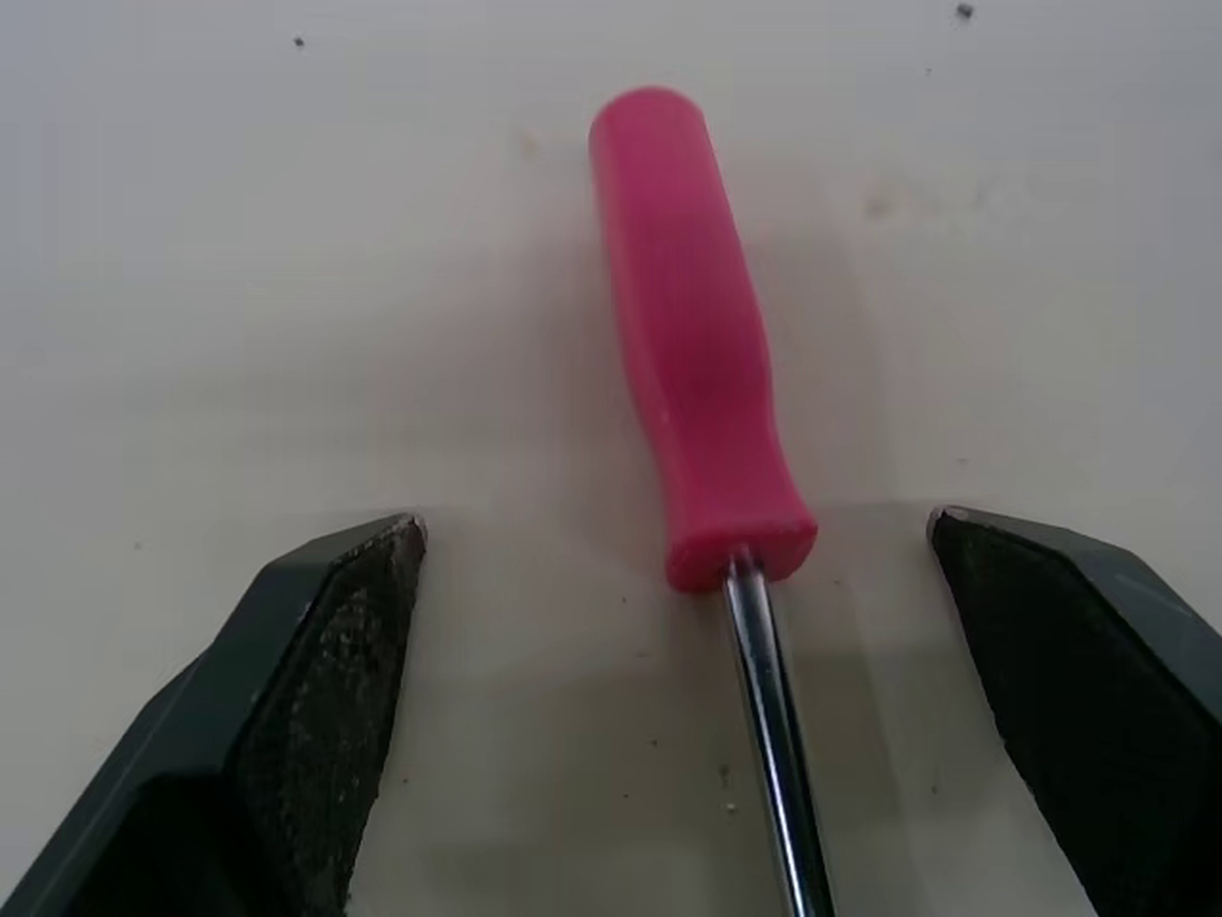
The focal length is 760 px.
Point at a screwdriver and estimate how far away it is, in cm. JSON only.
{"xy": [699, 413], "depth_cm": 9.7}
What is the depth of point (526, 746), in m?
0.095
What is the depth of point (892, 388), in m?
0.116
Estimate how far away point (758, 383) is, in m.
0.099
